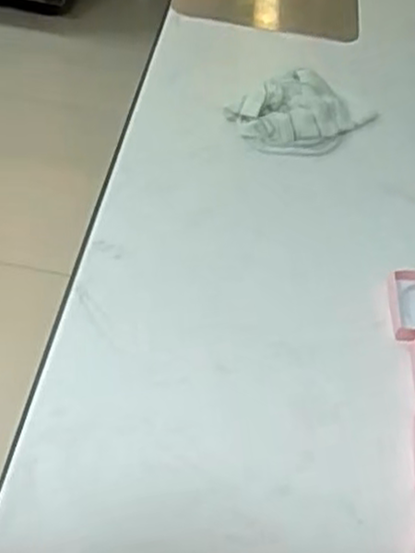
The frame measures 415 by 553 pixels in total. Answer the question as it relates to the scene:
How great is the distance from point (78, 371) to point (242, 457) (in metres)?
0.193

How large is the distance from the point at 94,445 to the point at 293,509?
0.647 ft

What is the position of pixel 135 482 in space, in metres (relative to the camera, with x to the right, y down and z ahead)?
(-0.066, 0.189, 0.693)

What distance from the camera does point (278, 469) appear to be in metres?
0.698

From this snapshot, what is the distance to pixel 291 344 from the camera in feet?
2.627

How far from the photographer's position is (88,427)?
732mm

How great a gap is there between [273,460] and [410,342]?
7.80 inches

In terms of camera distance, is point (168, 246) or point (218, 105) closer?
point (168, 246)

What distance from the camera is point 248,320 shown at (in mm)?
824

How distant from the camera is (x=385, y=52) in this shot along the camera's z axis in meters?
1.147

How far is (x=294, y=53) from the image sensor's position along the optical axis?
1069 mm

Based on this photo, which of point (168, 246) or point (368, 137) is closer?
point (168, 246)

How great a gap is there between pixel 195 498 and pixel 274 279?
0.283 meters

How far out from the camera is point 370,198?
0.923 metres

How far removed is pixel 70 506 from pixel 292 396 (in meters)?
0.239

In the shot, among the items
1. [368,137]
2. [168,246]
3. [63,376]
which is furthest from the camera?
[368,137]

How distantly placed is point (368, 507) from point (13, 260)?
1.563 metres

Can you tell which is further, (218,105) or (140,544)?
(218,105)

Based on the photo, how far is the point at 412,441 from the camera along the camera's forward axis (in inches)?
27.91

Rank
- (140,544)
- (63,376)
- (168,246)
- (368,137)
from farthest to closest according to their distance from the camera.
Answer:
1. (368,137)
2. (168,246)
3. (63,376)
4. (140,544)

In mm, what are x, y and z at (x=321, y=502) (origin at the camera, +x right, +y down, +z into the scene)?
(103, 203, 671)

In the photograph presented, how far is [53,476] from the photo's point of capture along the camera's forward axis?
689 millimetres

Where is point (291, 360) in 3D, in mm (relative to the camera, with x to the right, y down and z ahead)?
(90, 89, 786)
